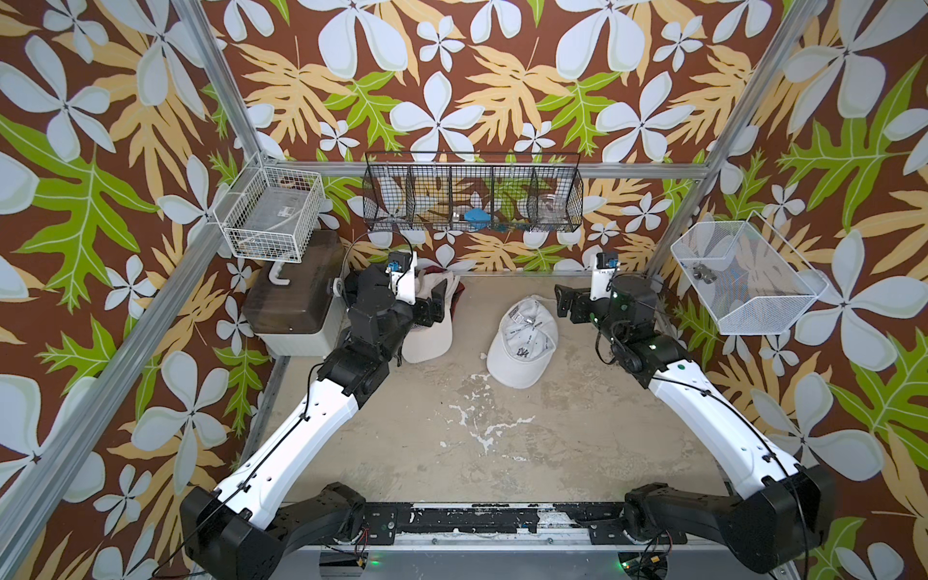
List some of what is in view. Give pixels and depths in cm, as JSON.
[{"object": "white New York baseball cap", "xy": [525, 343], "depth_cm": 104.3}]
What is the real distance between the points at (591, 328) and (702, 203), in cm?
47.0
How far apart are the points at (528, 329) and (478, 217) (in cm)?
36.1
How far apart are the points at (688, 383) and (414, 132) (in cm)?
80.4
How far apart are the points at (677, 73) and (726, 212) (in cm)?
36.1
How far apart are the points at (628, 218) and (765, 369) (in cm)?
54.7
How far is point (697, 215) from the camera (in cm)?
103.6
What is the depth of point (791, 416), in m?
0.72
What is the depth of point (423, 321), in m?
0.65
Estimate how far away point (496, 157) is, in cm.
94.3
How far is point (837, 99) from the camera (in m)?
0.64
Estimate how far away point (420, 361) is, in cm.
100.2
